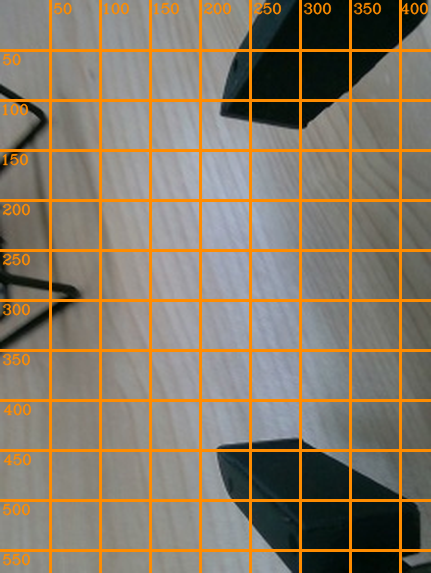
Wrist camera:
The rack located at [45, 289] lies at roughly 16 cm from the camera.
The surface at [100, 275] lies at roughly 18 cm from the camera.
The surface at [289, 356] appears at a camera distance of 12 cm.
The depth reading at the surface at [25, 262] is 21 cm.
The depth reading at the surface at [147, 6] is 19 cm.
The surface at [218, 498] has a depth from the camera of 12 cm.
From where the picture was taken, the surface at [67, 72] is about 22 cm away.
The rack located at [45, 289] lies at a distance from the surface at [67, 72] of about 13 cm.
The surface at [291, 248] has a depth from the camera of 13 cm.
